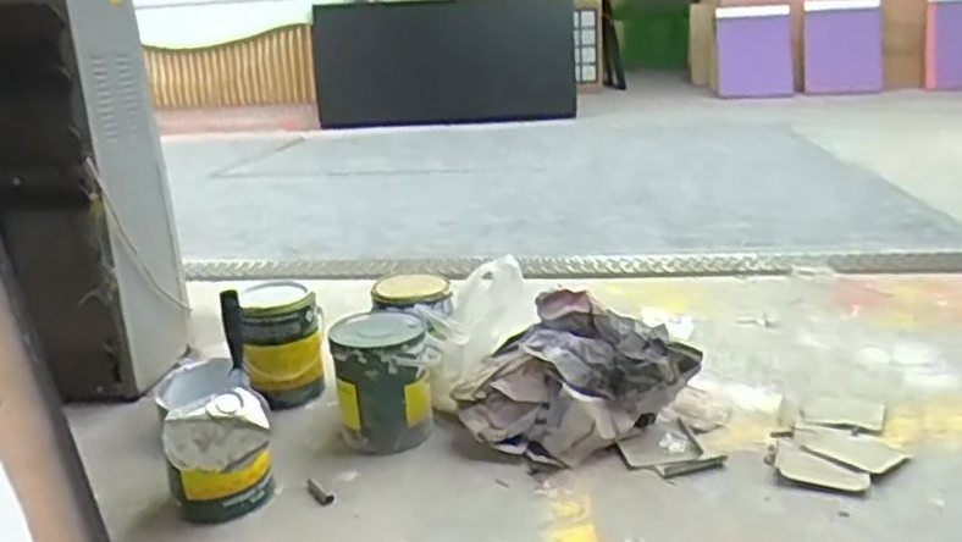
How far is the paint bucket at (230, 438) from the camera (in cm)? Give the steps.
Edge pixels: (215, 357), (214, 523)
True span ≈ 25.2 cm
Apparent span = √((215 − 214)² + (523 − 357)²) = 166 px
Focal length ≈ 810 px
Distance = focal length × true span / apparent span = 810 × 25.2 / 166 = 123.0 cm
